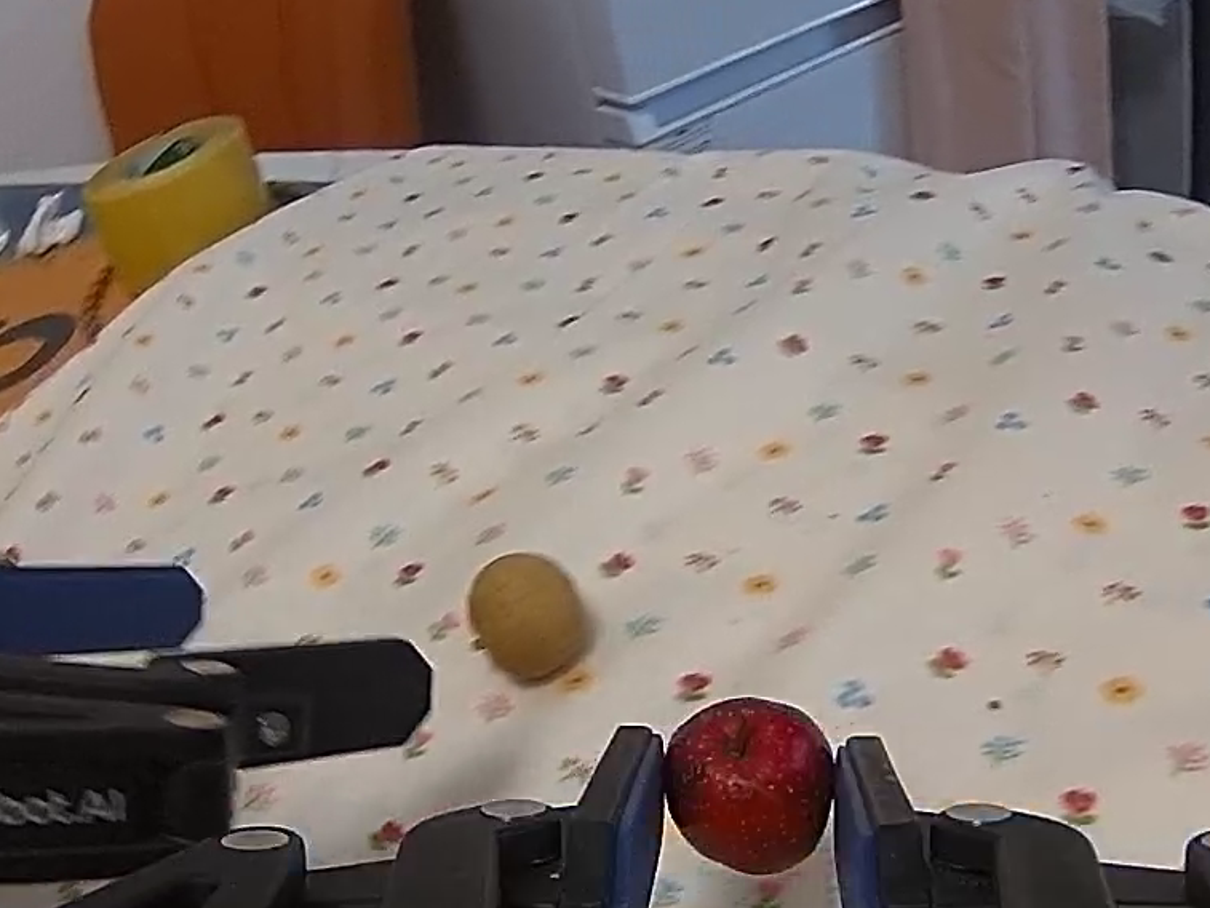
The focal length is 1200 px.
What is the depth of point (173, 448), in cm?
35.6
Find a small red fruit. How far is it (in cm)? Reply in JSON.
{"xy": [748, 784], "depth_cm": 13.1}
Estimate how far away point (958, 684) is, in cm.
23.9
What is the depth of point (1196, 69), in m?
1.433
